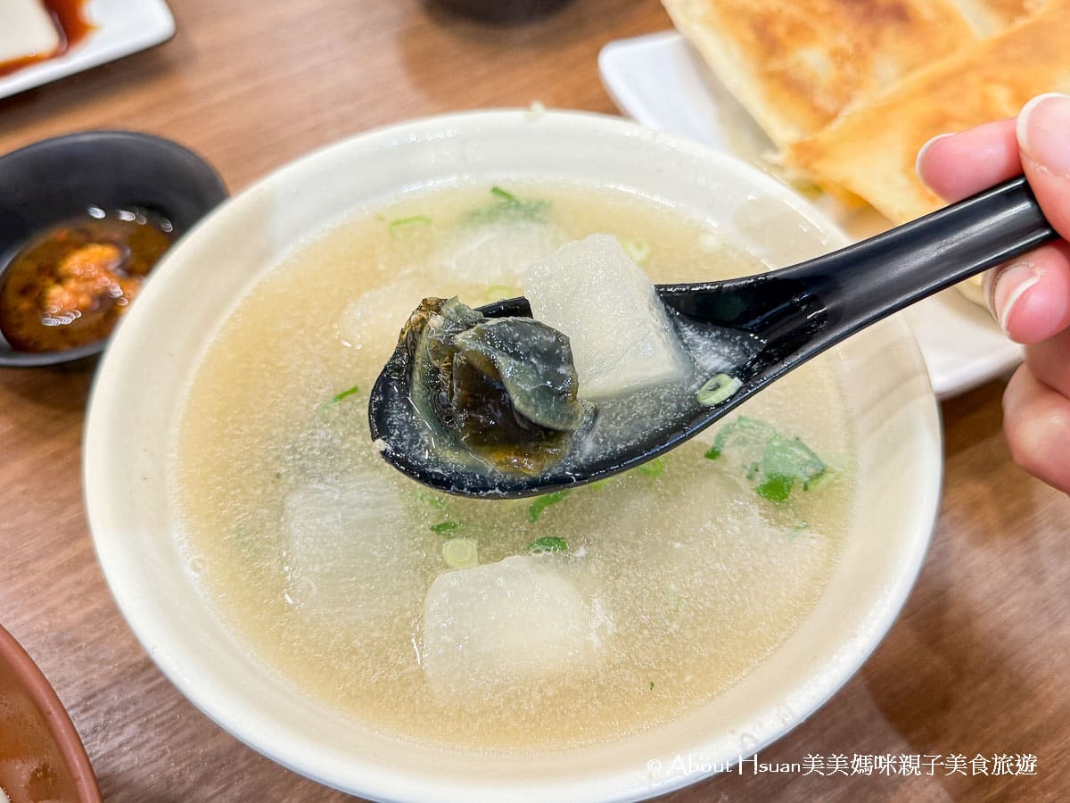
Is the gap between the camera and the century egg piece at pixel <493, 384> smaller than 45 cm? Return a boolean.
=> true
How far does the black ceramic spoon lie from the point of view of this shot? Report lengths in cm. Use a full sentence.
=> The range from the camera to the black ceramic spoon is 21.6 cm.
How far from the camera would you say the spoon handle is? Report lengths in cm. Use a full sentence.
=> Looking through the camera, the spoon handle is about 20.5 cm away.
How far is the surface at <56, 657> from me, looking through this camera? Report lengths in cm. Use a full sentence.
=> The camera sees the surface at <56, 657> at a depth of 23.1 cm.
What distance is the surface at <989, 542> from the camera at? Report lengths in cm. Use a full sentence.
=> The picture puts the surface at <989, 542> at a depth of 25.0 cm.
